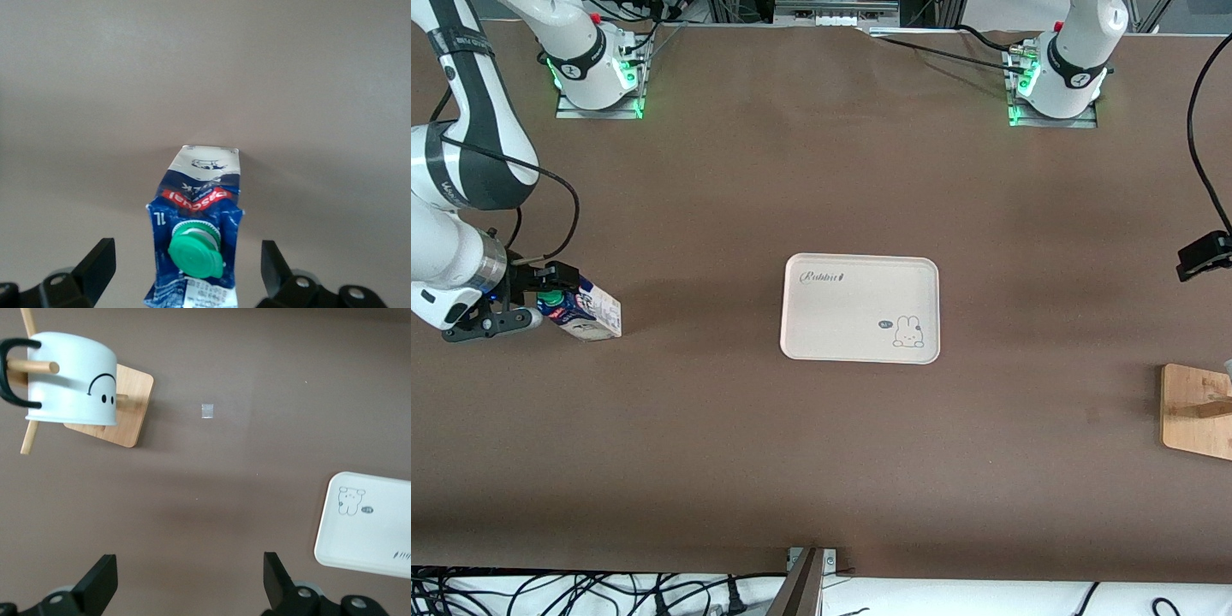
So how far away from us is the cup near (71,385) in this picture in cm? No need to be exact.
Answer:
25
What's the depth to the spot at (384,344) in cm? No need to be exact.
Answer:
51
Please determine how far apart the cup near (71,385) and the spot at (98,321) are. Give it in cm. No need to be exact.
Answer:
35
